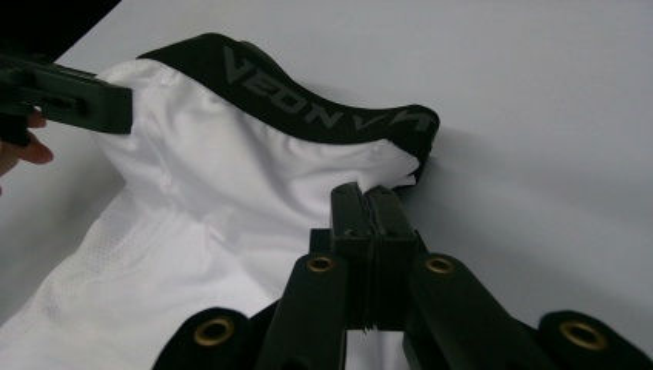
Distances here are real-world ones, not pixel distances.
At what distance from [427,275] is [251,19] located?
12.72 inches

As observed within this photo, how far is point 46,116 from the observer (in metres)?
0.162

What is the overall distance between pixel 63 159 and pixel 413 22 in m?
0.322

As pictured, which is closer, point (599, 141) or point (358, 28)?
point (599, 141)

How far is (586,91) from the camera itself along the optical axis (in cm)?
15.9

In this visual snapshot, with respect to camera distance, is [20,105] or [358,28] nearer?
[20,105]

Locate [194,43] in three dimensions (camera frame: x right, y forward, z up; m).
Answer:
(-0.064, 0.163, 0.069)

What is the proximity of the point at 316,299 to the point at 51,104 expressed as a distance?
0.172 m

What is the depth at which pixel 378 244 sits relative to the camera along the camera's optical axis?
76 mm

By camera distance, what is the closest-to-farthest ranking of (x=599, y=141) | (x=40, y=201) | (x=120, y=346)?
(x=599, y=141)
(x=120, y=346)
(x=40, y=201)

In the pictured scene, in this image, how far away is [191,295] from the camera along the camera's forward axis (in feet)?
0.550

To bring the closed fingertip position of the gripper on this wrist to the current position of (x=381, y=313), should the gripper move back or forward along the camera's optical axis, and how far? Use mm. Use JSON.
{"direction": "back", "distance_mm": 35}

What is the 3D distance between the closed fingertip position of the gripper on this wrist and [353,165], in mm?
22

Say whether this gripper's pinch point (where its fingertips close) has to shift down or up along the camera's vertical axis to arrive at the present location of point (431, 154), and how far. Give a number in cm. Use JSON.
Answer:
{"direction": "up", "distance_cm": 2.2}

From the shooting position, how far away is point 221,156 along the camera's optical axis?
14.9cm

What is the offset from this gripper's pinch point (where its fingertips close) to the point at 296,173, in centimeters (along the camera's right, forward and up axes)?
(-2.1, 2.8, 1.1)

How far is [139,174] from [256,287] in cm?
9.2

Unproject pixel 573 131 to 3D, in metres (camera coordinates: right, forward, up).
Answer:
(0.111, 0.150, 0.024)

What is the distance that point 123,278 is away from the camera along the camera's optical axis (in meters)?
0.184

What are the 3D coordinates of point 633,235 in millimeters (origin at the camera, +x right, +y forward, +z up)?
(111, 120, -18)

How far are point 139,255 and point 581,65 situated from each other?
10.07 inches

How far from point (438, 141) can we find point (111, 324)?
0.632 ft

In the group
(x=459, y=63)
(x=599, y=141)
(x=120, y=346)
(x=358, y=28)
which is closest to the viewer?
(x=599, y=141)

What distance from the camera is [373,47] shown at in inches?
9.19

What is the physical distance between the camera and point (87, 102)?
0.159m

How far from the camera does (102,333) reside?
6.67 inches

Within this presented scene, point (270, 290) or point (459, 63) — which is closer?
point (270, 290)
